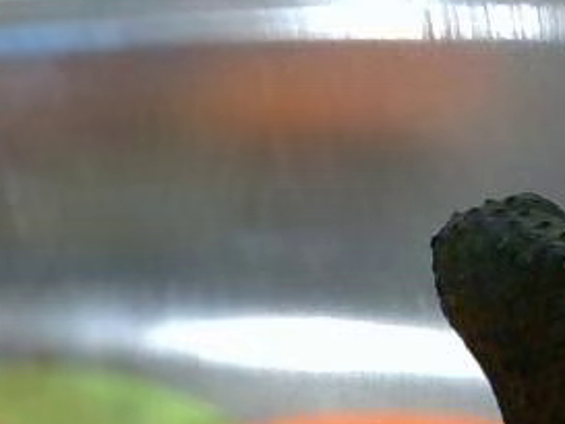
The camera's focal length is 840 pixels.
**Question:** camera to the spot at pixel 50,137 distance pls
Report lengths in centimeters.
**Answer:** approximately 33.2 cm

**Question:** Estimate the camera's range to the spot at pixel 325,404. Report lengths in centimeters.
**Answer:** approximately 37.0 cm

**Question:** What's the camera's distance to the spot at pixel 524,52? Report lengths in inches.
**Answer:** approximately 12.5 in

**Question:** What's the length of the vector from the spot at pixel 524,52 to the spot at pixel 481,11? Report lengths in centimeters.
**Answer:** approximately 2.2 cm

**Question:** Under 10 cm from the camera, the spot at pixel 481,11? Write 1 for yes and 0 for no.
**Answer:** 0

